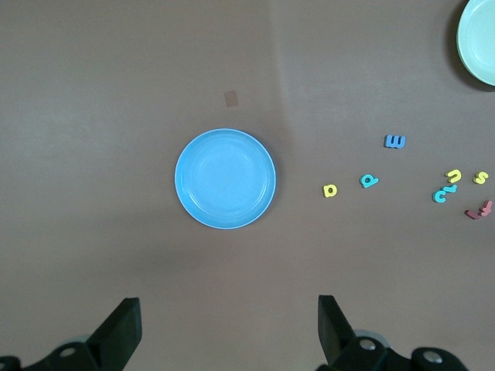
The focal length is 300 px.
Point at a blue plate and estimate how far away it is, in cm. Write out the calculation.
Location: (225, 178)
Edge pixels: (202, 133), (248, 224)
Size in the image = √((248 − 202)² + (224 − 133)²) = 102 px
Actual size ≈ 19.9 cm
Distance = focal length × actual size ÷ size in the image = 300 × 19.9 ÷ 102 = 58.5 cm
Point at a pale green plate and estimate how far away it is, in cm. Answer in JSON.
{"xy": [479, 39], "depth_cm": 55.6}
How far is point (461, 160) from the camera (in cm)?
59.6
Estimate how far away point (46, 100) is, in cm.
59.2
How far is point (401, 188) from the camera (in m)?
0.61
